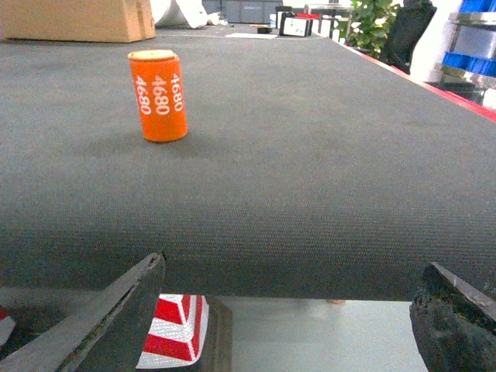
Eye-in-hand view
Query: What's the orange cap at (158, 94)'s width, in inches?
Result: Approximately 1.8 in.
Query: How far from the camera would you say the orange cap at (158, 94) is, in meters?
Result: Somewhere near 0.292 m.
